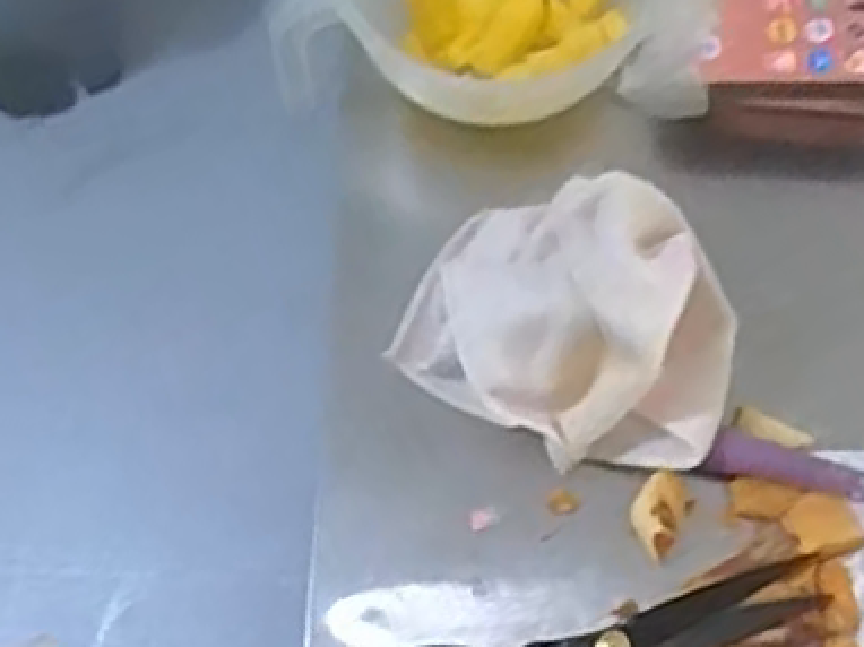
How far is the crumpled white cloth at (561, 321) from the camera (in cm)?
62.3
